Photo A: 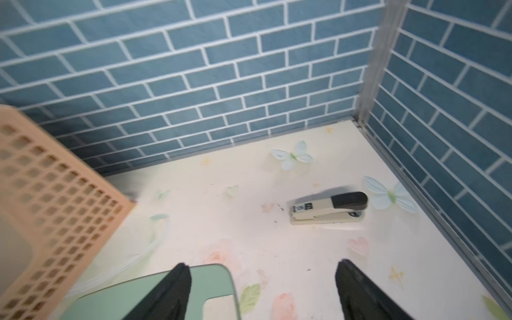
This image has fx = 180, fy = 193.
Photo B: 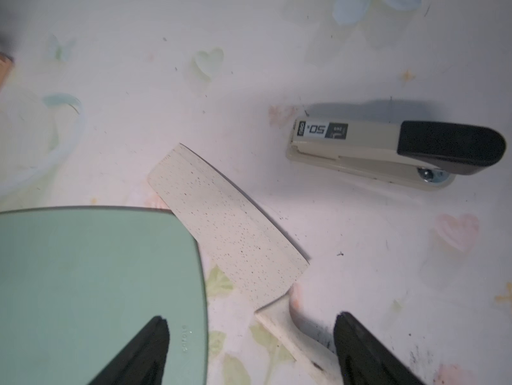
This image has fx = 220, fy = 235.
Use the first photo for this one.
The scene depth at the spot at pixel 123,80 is 41.1 centimetres.
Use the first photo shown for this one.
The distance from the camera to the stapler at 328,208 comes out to 35.3 centimetres.
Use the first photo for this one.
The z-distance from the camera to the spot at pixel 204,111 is 49.7 centimetres.
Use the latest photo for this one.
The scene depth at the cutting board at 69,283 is 22.5 centimetres.
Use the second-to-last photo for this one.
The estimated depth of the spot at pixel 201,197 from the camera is 46.7 centimetres.
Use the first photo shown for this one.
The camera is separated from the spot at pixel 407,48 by 40.1 centimetres.
